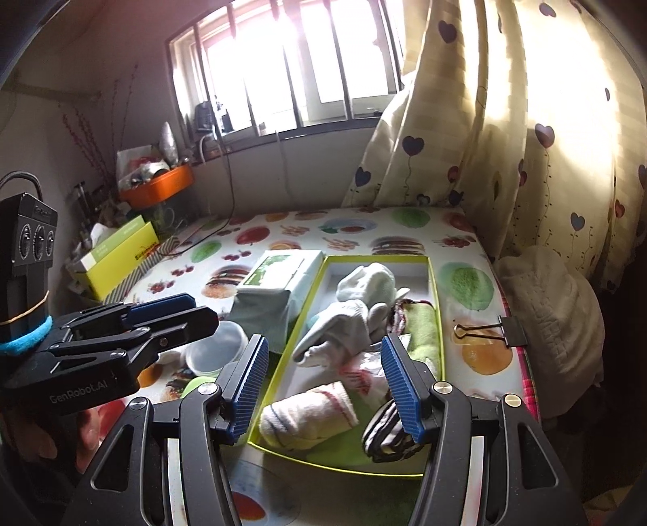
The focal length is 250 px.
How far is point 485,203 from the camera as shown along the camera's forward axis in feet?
1.69

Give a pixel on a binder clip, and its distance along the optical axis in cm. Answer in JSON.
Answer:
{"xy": [489, 330], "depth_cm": 24.6}

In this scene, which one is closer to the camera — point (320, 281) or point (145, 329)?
point (145, 329)

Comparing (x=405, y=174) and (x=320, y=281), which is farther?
(x=405, y=174)

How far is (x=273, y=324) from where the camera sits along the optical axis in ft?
0.87

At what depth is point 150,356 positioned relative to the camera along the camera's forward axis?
0.325 feet

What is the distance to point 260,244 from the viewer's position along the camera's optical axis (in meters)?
0.53

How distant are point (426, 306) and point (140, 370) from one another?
260mm

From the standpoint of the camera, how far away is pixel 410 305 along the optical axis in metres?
0.26

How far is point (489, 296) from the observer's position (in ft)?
0.94

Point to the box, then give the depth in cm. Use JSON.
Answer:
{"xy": [434, 291], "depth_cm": 27.3}

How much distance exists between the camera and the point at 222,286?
42.3cm

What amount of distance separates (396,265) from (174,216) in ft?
2.45

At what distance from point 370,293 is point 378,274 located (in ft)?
0.08

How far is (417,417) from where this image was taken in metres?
0.07

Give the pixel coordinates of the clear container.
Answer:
[216,350]

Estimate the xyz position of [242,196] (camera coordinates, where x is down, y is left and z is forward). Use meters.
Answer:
(-0.250, 0.258, 0.733)

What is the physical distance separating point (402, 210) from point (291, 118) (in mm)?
399

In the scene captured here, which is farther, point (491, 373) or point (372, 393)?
point (491, 373)

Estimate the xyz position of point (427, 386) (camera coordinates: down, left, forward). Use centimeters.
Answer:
(4.0, -3.7, 7.7)

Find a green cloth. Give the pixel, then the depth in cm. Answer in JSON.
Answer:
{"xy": [422, 327], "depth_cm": 22.9}
